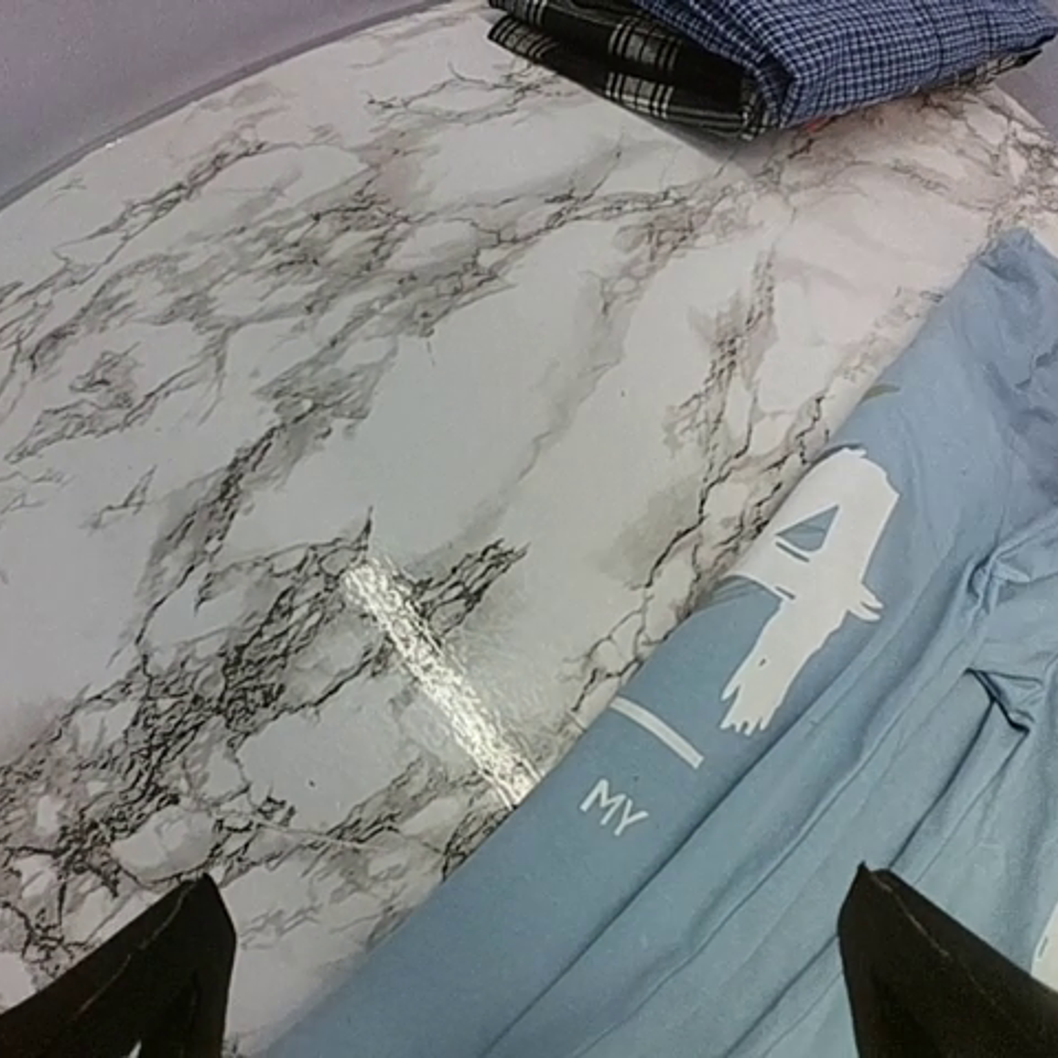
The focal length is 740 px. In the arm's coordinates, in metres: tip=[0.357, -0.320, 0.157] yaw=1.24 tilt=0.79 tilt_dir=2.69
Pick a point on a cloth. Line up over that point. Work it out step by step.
Cloth: at (935, 682)
Spot straight below the gripper: (487, 861)
Offset right in the picture ≈ 0.169 m
Offset up in the picture ≈ 0.053 m
Picture right, in the arm's axes = (cos(yaw), sin(yaw)) = (cos(1.24), sin(1.24)) = (0.325, 0.946)
Picture up, in the arm's axes = (-sin(yaw), cos(yaw)) = (-0.946, 0.325)
Move = offset right * picture right + offset up * picture up = 0.169 * (0.325, 0.946) + 0.053 * (-0.946, 0.325) = (0.005, 0.177) m
New position = tip + move = (0.357, -0.320) + (0.005, 0.177) = (0.362, -0.143) m
Length of the move = sqrt(0.005^2 + 0.177^2) = 0.177 m
Already lined up (within 0.02 m)? 0.177 >= 0.02, so no
